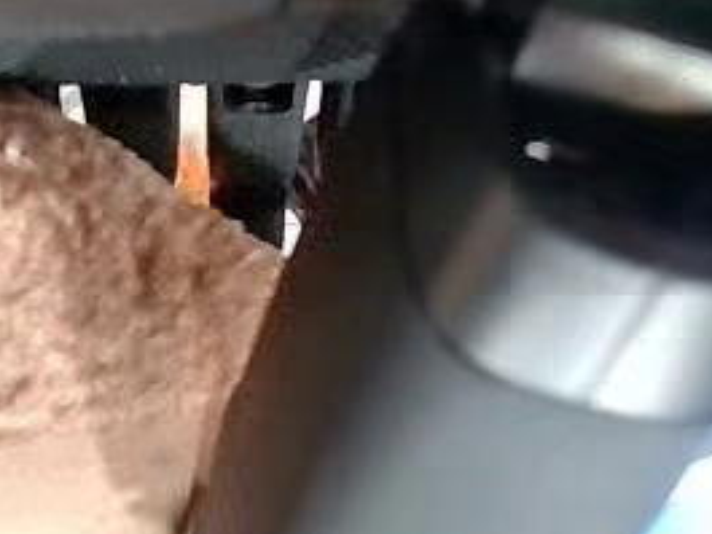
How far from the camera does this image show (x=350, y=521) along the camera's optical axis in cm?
7.6

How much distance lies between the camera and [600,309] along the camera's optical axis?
59 mm

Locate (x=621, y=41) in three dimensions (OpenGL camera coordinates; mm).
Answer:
(18, 15, -59)

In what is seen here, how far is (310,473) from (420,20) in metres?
0.042

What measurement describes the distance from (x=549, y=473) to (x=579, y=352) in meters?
0.013

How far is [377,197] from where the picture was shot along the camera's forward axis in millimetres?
68

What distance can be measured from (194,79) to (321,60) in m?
0.015

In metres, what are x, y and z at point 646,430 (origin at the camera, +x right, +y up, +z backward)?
(0.022, -0.013, -0.067)

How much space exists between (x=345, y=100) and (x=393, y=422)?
0.055 m

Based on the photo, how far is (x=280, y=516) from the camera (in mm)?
83

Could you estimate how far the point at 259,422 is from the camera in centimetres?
8.5

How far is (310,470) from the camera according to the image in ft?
0.257

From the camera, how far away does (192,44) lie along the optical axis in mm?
80

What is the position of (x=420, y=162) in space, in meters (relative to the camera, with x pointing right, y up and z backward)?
(0.005, 0.008, -0.064)

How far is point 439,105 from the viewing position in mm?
63

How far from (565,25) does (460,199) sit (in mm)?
13

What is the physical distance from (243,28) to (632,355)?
1.69 inches

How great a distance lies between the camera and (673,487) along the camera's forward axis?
7.4cm
